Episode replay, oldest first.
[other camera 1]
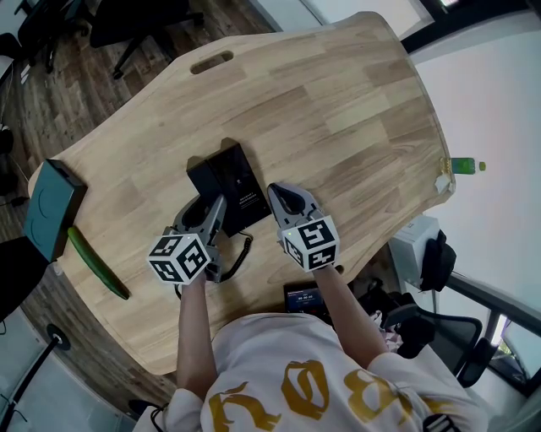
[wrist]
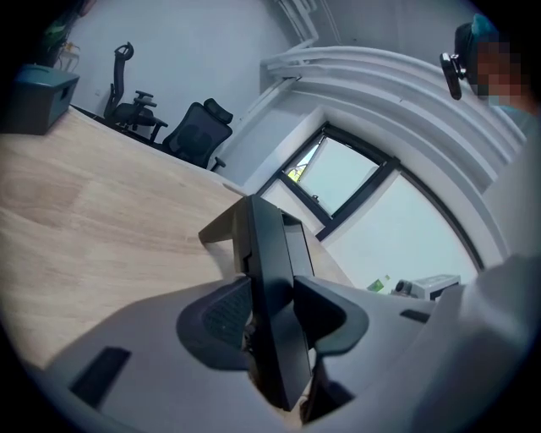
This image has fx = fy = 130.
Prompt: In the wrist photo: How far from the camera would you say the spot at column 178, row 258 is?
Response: Roughly 115 mm from the viewpoint.

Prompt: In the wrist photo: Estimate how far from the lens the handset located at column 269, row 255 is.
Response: I'd estimate 99 mm.

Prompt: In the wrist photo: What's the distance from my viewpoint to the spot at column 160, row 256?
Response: Close to 100 mm.

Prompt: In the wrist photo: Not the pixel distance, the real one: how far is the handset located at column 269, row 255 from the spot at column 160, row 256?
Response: They're about 108 mm apart.

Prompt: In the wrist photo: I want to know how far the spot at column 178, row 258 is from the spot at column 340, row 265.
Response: It's about 1199 mm.

